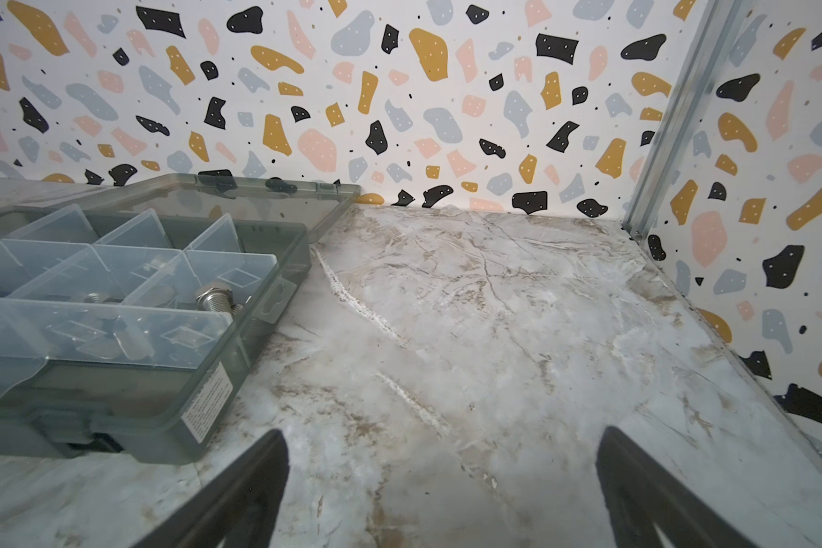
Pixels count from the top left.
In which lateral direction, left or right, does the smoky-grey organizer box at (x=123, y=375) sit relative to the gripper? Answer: left
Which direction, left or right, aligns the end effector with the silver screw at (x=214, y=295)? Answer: left
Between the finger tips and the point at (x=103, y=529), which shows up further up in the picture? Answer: the finger tips
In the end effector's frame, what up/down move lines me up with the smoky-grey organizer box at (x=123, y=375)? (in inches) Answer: down 3.1 in
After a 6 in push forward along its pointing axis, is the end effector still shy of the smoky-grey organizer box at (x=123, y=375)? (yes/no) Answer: no
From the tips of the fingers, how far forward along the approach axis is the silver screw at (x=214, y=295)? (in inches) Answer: 5.7 in
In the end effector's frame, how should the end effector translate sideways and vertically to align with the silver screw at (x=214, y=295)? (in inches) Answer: left 7.0 in, then down 1.6 in
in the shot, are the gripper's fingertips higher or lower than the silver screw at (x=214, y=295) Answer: lower
